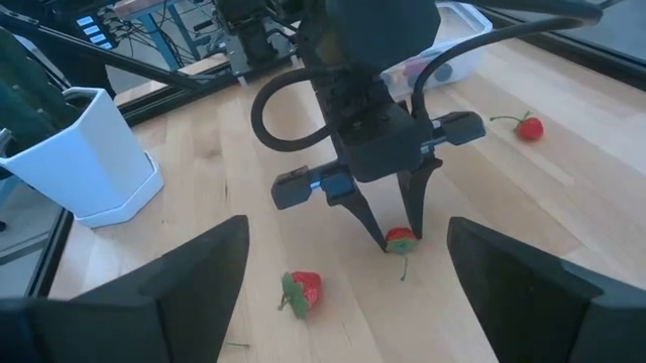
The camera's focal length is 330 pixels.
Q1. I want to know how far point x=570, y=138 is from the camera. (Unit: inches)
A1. 13.4in

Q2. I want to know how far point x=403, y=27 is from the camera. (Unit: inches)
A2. 7.1in

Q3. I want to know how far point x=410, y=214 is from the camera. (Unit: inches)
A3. 11.4in

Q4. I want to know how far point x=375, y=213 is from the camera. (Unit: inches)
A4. 13.4in

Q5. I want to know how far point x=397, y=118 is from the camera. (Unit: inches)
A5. 8.7in

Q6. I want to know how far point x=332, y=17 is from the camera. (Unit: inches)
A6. 7.0in

